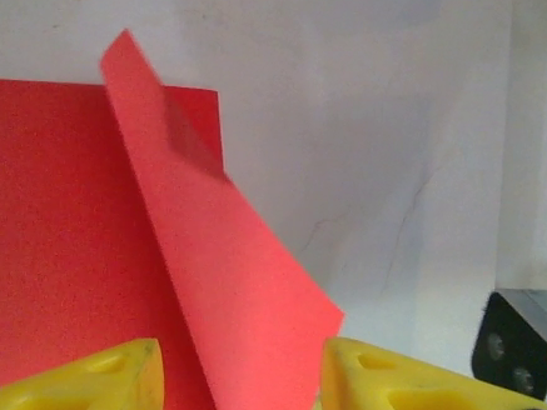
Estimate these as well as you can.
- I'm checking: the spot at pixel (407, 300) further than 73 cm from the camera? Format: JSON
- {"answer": false}
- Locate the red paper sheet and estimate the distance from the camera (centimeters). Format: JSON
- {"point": [58, 230], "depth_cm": 14.6}
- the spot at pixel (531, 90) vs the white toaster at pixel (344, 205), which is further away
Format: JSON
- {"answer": null}
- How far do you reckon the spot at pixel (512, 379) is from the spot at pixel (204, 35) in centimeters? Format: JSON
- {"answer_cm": 17.1}
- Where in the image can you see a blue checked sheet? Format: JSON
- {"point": null}
